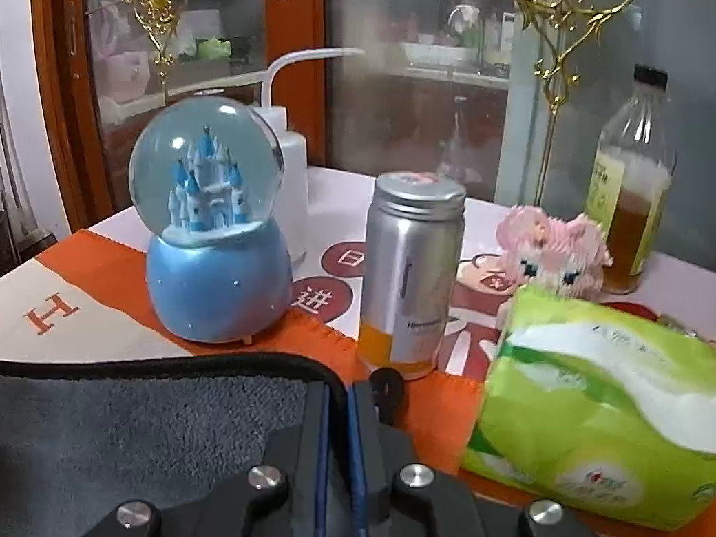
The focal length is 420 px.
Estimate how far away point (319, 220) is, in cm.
43.6
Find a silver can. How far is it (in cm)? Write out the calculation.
Pixel: (409, 278)
Edges: (363, 270), (455, 279)
Apparent size = √((455 − 363)² + (279 − 270)²) = 92 px
Real size ≈ 5.1 cm
Depth = focal length × real size ÷ apparent size = 420 × 5.1 ÷ 92 = 23.3 cm
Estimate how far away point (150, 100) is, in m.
0.79
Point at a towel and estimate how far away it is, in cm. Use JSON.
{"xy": [93, 429], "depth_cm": 15.9}
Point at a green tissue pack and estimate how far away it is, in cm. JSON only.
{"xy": [597, 415], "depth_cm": 14.4}
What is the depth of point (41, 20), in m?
0.72
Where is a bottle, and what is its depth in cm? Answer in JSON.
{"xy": [633, 195], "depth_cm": 27.3}
